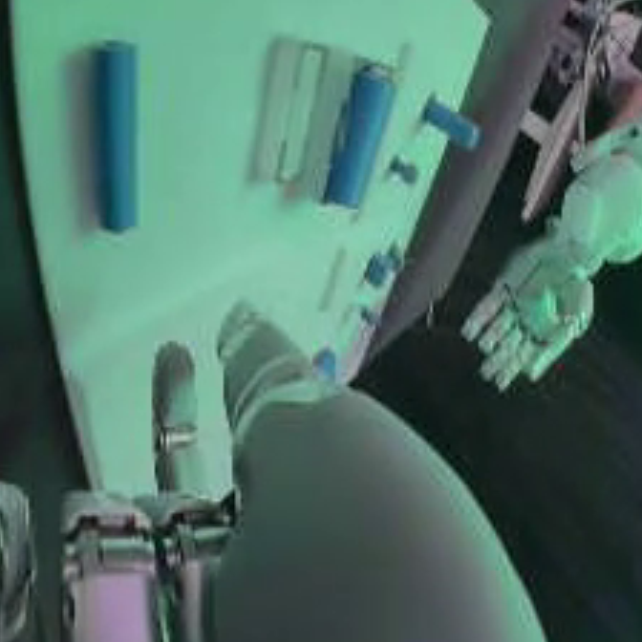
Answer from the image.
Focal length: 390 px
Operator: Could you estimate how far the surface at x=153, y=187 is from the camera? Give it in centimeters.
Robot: 14.8 cm.
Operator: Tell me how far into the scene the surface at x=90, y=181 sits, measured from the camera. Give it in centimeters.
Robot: 12.2 cm.
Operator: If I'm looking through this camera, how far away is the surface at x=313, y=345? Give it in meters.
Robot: 0.371 m.
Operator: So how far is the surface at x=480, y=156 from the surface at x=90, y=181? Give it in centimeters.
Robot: 54.8 cm.
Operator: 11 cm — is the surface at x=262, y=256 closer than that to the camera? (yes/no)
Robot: No.
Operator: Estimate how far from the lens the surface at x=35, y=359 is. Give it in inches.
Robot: 5.1 in.
